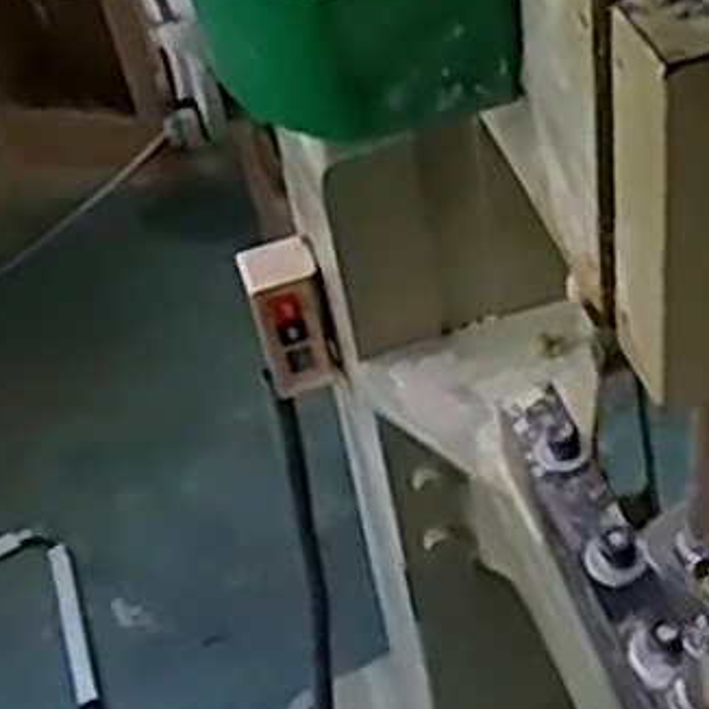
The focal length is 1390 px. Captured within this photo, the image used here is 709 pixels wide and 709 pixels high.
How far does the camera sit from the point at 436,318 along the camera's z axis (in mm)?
915

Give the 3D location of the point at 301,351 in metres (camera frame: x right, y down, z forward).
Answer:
(-0.038, -0.002, 1.007)

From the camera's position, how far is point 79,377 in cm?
203.7

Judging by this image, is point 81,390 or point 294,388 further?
point 81,390

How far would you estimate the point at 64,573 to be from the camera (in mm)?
1918

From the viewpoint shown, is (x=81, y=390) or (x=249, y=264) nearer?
(x=249, y=264)

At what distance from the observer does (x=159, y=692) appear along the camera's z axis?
1.748 metres

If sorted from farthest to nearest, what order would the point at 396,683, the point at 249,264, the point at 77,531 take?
the point at 77,531, the point at 396,683, the point at 249,264

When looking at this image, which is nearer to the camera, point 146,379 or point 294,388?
point 294,388

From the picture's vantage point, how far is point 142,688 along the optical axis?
1.762 metres

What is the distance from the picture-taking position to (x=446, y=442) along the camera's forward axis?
86.8 centimetres

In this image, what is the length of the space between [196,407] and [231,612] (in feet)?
1.092

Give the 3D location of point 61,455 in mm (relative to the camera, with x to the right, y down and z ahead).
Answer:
(-420, 146, 2056)

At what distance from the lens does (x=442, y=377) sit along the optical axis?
90.0 cm

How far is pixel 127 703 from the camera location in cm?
174.6

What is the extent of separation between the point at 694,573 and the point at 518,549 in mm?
311

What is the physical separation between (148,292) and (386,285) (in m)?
1.167

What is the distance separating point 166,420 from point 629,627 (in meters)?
1.409

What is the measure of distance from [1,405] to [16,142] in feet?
1.832

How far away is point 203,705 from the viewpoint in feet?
5.623

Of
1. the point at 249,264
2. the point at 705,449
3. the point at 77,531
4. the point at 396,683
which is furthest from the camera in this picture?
the point at 77,531

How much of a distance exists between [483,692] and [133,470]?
2.702ft

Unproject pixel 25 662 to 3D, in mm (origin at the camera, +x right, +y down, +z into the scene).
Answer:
(-414, 389, 1799)
